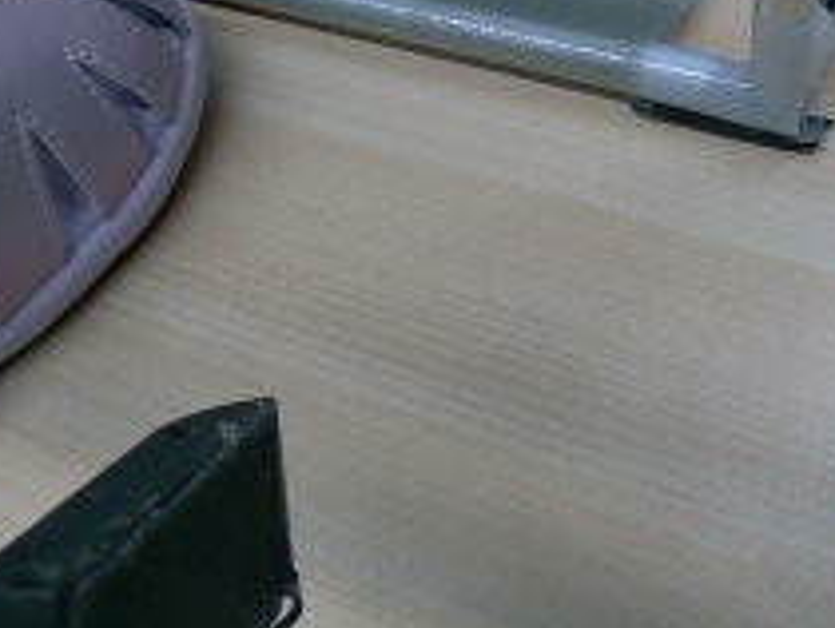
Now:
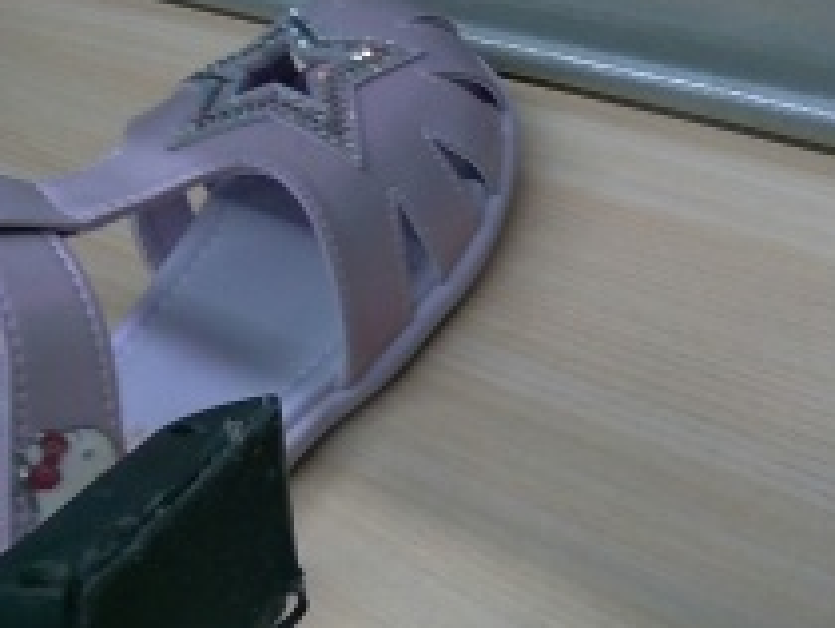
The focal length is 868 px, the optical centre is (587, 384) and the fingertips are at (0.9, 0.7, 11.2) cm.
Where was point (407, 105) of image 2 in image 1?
[45, 23]
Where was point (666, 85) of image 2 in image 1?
[369, 10]
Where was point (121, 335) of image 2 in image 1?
out of view
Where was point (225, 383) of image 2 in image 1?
out of view
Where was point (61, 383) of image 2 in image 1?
out of view
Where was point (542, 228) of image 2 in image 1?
[236, 162]
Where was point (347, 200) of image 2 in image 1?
out of view
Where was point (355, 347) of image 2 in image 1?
out of view
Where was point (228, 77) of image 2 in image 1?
out of view
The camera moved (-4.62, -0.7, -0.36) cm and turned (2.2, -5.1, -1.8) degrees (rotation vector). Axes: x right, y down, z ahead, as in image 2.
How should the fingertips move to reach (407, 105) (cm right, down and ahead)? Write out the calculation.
In image 1: (45, 23)
Lens distortion: small
Without the rotation = (45, 23) rotated by (-2.2, 5.1, 1.8) degrees = (164, 63)
Shift in x = 164 - 407 = -243 px
Pixels from centre = 164 - 587 = -423 px
Depth = (focal length * move right - pixels from centre * move ahead) / shift = (868 * (-4.62) - (-423) * (-0.36)) / (-243) = (-4010.16 - 152.28) / (-243) = -4162.44 / (-243) = 17.1 cm
Right of the camera = (x - centre x) * depth / focal length = (407 - 587) * 17.1 / 868 = -3.5 cm
Down from the camera = (y - centre y) * depth / focal length = (105 - 384) * 17.1 / 868 = -5.5 cm
From the fingertips = (right, down, depth) - fingertips = (-3.5, -5.5, 17.1) - (0.9, 0.7, 11.2) = (-4.4, -6.2, 5.9) cm
Is that point where the fingertips would close? no
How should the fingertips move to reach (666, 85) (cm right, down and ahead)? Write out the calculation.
In image 1: (369, 10)
Lens distortion: small
Without the rotation = (369, 10) rotated by (-2.2, 5.1, 1.8) degrees = (463, 50)
Shift in x = 463 - 666 = -203 px
Pixels from centre = 463 - 587 = -124 px
Depth = (focal length * move right - pixels from centre * move ahead) / shift = (868 * (-4.62) - (-124) * (-0.36)) / (-203) = (-4010.16 - 44.64) / (-203) = -4054.8 / (-203) = 20.0 cm
Right of the camera = (x - centre x) * depth / focal length = (666 - 587) * 20.0 / 868 = 1.8 cm
Down from the camera = (y - centre y) * depth / focal length = (85 - 384) * 20.0 / 868 = -6.9 cm
From the fingertips = (right, down, depth) - fingertips = (1.8, -6.9, 20.0) - (0.9, 0.7, 11.2) = (0.9, -7.6, 8.8) cm
Is that point where the fingertips would close? no
